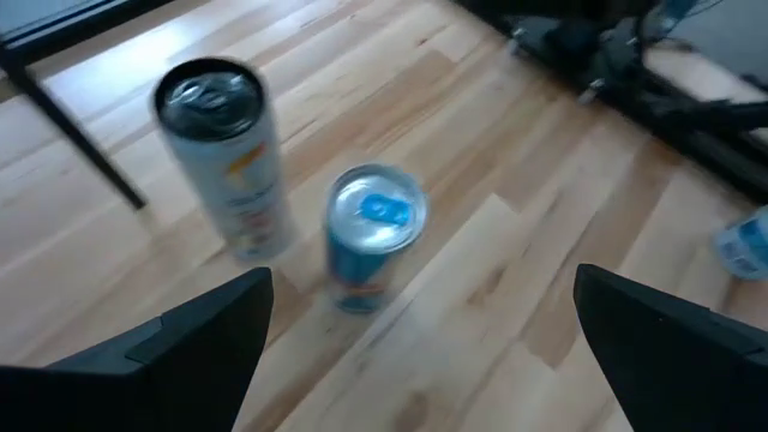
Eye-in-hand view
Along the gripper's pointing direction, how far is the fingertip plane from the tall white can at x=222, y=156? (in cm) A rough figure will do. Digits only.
9
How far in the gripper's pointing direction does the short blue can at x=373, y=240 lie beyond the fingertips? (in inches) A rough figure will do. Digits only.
3
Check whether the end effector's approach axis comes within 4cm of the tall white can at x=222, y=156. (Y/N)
N
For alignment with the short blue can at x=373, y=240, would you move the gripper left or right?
left
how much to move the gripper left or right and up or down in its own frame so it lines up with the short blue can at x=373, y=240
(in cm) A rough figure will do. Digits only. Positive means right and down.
-2, 2
